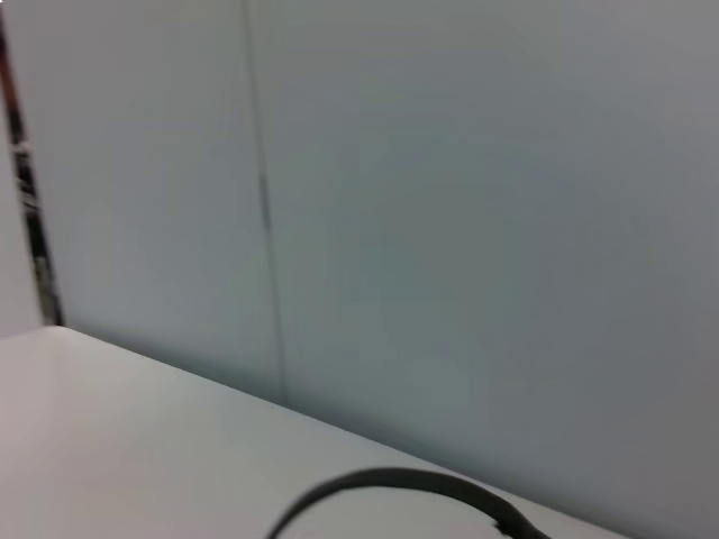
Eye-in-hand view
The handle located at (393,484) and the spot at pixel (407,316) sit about 119 millimetres from each other.
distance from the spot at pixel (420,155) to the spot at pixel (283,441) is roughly 251 millimetres
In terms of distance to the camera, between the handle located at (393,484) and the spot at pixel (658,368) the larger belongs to the handle located at (393,484).
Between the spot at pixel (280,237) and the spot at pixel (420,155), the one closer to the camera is the spot at pixel (420,155).
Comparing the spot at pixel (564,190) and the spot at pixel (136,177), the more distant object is the spot at pixel (136,177).
